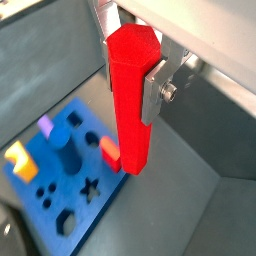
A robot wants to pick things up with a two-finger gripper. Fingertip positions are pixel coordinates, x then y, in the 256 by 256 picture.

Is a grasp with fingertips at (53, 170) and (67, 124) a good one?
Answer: Yes

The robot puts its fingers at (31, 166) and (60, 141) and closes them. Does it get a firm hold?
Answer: No

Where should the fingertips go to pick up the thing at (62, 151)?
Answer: [[50, 157], [77, 135]]

